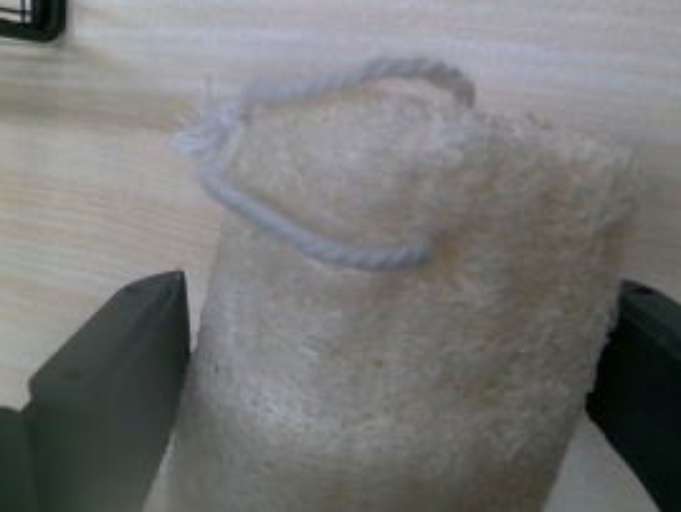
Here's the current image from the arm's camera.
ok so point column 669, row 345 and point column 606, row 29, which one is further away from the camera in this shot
point column 606, row 29
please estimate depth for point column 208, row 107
~12.7 centimetres
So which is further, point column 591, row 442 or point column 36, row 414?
point column 591, row 442
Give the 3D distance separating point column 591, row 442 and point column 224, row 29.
~12.6 centimetres
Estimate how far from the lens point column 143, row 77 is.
~12.9 centimetres
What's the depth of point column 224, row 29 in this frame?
~12.3 centimetres
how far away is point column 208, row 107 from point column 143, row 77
~1.8 centimetres
